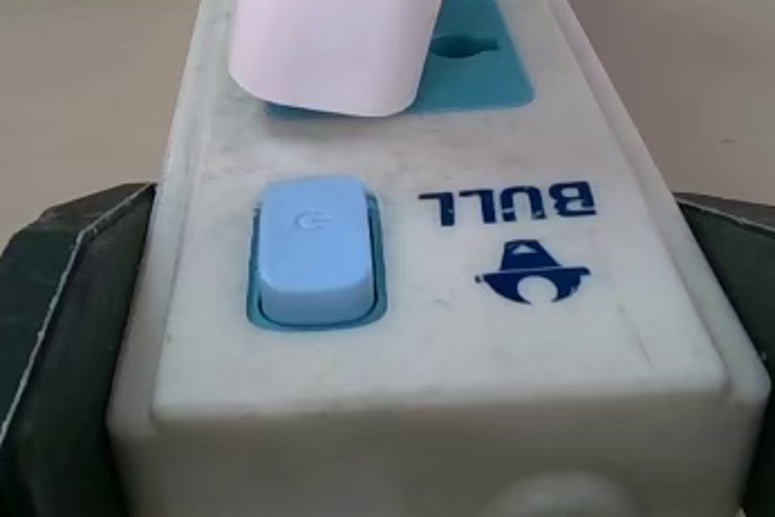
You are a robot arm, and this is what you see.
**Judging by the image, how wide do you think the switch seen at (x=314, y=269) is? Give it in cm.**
Approximately 1.1 cm.

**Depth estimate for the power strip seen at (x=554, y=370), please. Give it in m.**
Approximately 0.073 m.

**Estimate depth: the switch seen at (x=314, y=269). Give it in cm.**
Approximately 7.9 cm.

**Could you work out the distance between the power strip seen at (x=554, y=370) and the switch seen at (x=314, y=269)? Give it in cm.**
Approximately 2.2 cm.

